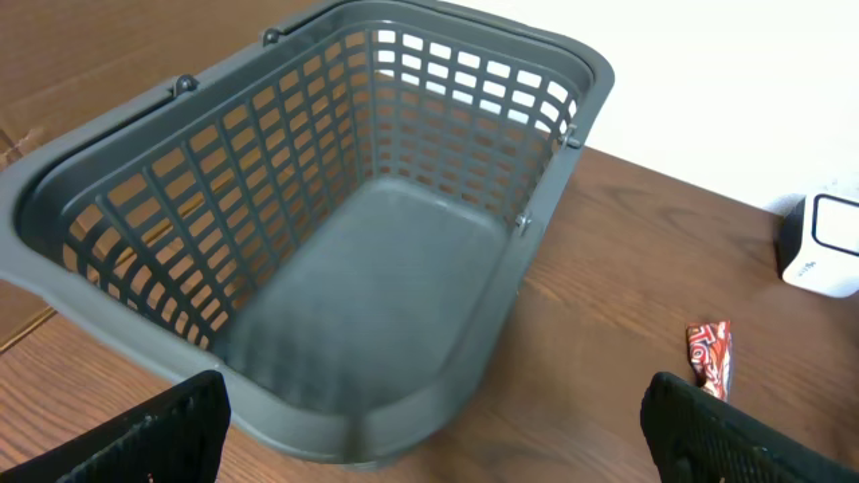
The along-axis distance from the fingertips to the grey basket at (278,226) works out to 38.5 cm.
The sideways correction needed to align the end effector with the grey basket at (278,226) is 17.7 cm to the left.
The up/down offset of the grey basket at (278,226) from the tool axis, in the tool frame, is 13.1 cm down.
